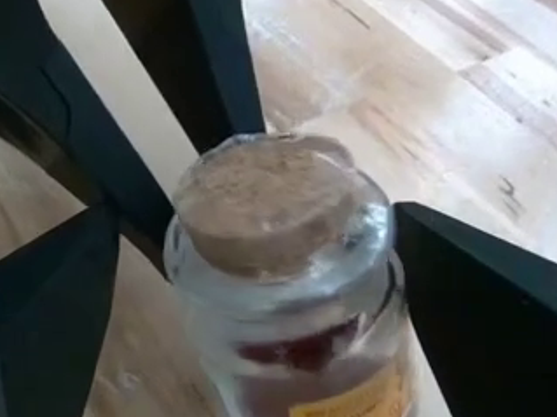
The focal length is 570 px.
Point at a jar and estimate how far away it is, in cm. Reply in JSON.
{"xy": [285, 271], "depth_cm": 8.5}
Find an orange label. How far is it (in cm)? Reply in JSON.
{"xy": [358, 416], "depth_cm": 9.6}
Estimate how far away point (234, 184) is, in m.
0.093
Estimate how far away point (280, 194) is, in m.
0.089
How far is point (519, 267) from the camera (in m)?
0.076
